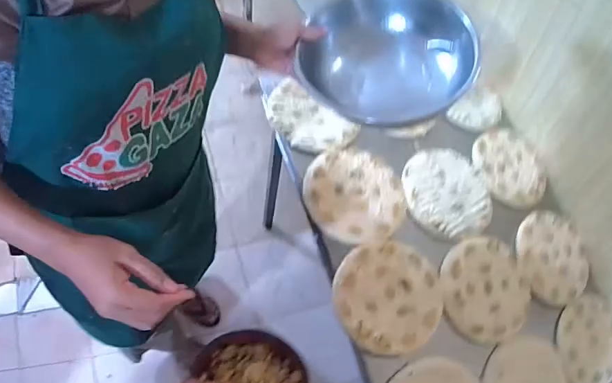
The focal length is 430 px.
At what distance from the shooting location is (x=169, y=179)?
58.3 centimetres

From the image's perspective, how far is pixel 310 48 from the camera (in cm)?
59.6

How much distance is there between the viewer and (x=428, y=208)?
0.804 m

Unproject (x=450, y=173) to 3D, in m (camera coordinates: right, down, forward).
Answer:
(0.306, -0.041, 0.859)

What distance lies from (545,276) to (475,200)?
0.722 ft

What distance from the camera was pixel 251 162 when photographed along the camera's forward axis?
1.737 m

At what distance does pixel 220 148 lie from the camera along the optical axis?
1.752 meters

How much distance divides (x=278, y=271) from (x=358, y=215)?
78.7cm

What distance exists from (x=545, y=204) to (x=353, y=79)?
0.568 m

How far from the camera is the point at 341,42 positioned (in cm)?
59.1

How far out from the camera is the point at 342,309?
26.84 inches

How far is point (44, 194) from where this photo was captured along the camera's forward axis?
1.476 feet

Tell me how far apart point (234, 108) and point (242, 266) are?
0.753 m

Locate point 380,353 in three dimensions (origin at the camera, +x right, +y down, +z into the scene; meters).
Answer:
(0.130, 0.257, 0.652)

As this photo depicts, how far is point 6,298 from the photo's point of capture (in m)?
1.249

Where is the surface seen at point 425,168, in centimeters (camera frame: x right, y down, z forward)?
(25.0, -4.9, 85.8)
